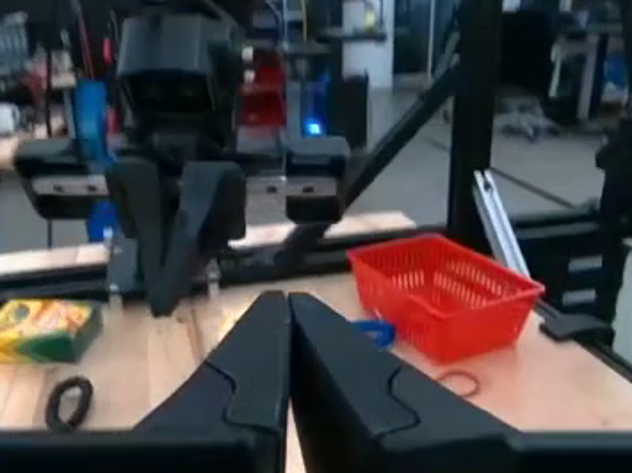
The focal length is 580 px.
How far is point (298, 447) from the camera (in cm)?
40.8
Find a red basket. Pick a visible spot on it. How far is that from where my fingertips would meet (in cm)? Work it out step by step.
Where the fingertips would meet: at (289, 322), depth ≈ 11.0 cm
Red basket: at (474, 313), depth ≈ 47.8 cm
Ahead = object depth − fingertip depth = 47.8 − 11.0 = 36.8 cm
Right of the fingertips ≈ 18.8 cm
Down from the fingertips ≈ 5.7 cm
Distance = √(ahead² + right² + down²) = √(36.8² + 18.8² + 5.7²) = 41.7 cm
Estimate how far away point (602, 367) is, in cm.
47.4
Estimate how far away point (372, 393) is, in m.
0.067
